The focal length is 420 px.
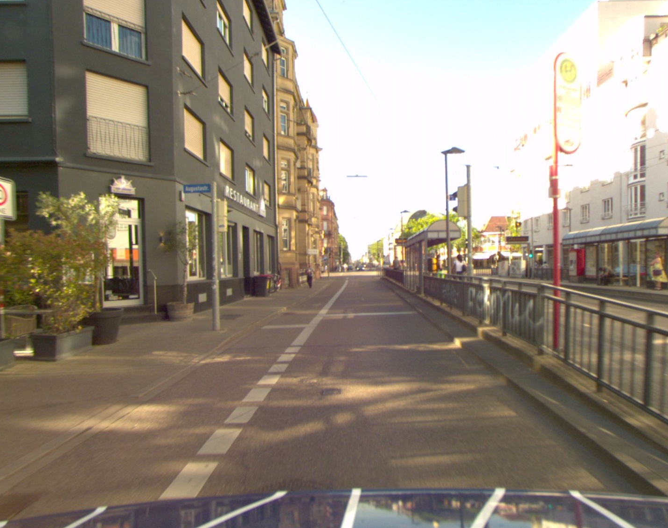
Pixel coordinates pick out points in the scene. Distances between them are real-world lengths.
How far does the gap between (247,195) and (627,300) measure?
55.5 ft

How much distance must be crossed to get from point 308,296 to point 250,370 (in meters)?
15.2

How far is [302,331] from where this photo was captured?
11137 mm

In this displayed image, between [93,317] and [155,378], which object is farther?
[93,317]

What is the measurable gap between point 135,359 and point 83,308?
51.4 inches

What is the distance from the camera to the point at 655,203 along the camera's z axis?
27.8 m

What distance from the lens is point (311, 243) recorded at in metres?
42.2

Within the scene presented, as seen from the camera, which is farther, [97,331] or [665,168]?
[665,168]

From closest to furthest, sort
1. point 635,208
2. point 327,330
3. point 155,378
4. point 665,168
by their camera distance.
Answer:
point 155,378, point 327,330, point 665,168, point 635,208

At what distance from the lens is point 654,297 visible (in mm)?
14831

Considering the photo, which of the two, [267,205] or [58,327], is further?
[267,205]

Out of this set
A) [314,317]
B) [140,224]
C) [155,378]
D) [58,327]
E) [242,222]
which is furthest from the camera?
[242,222]

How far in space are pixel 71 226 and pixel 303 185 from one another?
3064cm

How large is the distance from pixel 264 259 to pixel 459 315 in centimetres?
1516

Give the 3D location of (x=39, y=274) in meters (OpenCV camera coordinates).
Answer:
(-4.96, 0.20, 7.47)

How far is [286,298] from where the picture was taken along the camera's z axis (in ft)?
69.7

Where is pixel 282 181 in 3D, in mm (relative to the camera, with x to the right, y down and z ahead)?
(-3339, -5468, 28709)

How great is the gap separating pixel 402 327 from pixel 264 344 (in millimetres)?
3549

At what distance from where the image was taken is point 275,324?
12.7 m

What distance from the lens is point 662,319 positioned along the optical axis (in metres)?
11.3

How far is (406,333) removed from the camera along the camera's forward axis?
9.82 metres

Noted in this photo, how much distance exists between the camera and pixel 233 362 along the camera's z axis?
7.94m

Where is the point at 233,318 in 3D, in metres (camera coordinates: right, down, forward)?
(-3.09, 1.72, 13.35)
